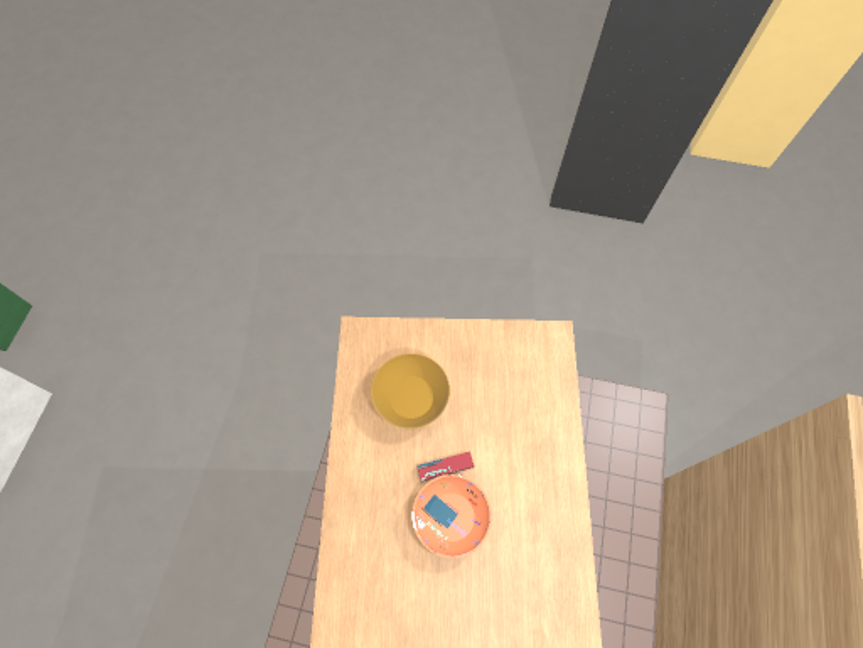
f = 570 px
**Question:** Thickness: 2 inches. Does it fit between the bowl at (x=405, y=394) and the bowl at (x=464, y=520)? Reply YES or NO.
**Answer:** YES

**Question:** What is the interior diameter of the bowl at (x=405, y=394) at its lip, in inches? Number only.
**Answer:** 5

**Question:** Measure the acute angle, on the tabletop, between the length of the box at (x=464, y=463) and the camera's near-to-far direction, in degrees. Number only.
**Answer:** 75

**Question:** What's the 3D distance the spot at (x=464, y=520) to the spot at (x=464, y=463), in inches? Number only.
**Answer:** 3

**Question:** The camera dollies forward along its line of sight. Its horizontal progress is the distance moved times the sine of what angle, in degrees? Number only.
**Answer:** 25

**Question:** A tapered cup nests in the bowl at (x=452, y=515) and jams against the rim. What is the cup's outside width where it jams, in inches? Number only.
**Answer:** 4

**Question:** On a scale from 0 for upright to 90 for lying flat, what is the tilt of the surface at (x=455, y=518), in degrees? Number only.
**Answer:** 90

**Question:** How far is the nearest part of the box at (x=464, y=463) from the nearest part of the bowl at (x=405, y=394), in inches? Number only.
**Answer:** 2

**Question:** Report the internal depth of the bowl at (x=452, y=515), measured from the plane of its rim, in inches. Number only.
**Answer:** 1

